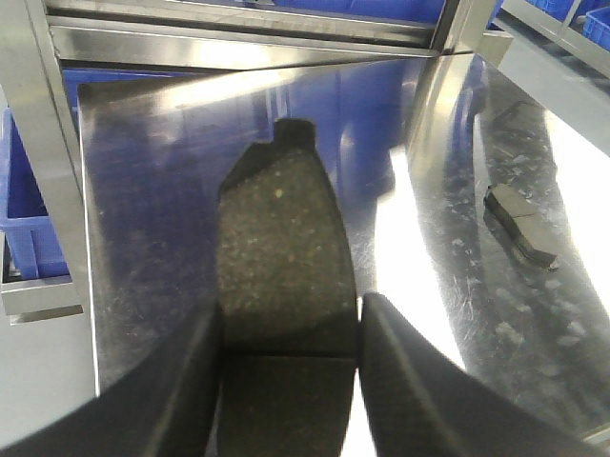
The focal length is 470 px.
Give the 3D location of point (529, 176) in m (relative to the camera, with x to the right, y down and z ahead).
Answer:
(0.275, -0.036, 0.550)

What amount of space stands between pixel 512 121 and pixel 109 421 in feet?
2.194

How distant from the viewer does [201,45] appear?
0.626 meters

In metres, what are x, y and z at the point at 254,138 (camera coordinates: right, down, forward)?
(-0.045, -0.080, 0.544)

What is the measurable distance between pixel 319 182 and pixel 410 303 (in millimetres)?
315

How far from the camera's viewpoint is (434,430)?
0.068 meters

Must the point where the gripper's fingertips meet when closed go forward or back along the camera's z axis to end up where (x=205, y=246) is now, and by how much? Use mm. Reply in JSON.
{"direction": "forward", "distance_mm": 301}

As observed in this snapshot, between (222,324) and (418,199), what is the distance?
41.9 centimetres

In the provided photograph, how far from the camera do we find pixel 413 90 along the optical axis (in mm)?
670

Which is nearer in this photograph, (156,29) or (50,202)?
(156,29)

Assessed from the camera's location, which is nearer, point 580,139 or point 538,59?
point 580,139

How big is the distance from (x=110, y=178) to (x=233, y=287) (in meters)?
0.402

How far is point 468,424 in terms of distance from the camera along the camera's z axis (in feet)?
0.216

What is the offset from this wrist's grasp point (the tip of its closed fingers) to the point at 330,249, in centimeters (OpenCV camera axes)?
(0.8, -2.0, -1.0)

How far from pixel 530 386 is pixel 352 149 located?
301mm

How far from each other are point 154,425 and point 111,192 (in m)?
0.427

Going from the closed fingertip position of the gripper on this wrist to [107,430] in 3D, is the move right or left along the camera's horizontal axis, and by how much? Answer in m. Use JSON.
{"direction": "left", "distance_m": 0.025}

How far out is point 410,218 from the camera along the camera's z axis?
18.72 inches

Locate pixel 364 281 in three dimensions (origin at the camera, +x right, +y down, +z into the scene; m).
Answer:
(0.063, 0.065, 0.411)

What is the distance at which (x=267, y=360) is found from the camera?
0.113m

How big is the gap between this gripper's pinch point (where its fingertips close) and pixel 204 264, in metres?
0.298

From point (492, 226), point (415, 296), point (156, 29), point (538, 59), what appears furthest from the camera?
point (538, 59)

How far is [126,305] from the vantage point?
373mm

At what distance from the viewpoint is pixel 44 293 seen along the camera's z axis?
3.046 feet

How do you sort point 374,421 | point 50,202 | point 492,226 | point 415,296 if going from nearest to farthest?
1. point 374,421
2. point 415,296
3. point 492,226
4. point 50,202

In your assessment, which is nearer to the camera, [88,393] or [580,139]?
[580,139]

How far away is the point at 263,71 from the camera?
663mm
